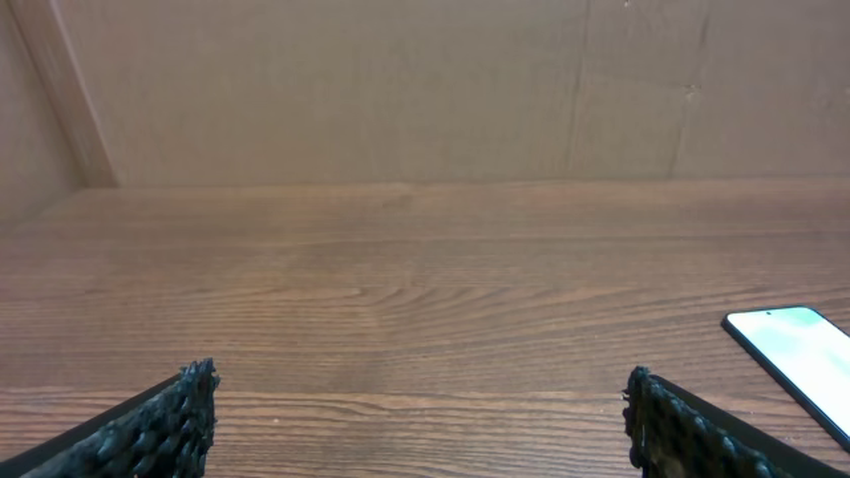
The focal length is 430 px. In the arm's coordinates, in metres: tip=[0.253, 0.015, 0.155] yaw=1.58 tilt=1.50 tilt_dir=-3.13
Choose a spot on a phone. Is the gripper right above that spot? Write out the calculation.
Phone: pixel (794, 343)
Going straight down, the gripper lands: below the image
Offset right in the image ≈ 0.271 m
Offset up in the image ≈ 0.170 m
Image right, in the arm's axes = (cos(yaw), sin(yaw)) = (cos(1.58), sin(1.58)) = (-0.009, 1.000)
Image up, in the arm's axes = (-sin(yaw), cos(yaw)) = (-1.000, -0.009)
Move = offset right × image right + offset up × image up = 0.271 × (-0.009, 1.000) + 0.170 × (-1.000, -0.009) = (-0.172, 0.269) m
Goal = tip + move = (0.253, 0.015) + (-0.172, 0.269) = (0.081, 0.284) m
Length of the move = √((-0.172)² + 0.269²) = 0.319 m
Lined up (within 0.02 m)? 0.319 ≥ 0.02, so no
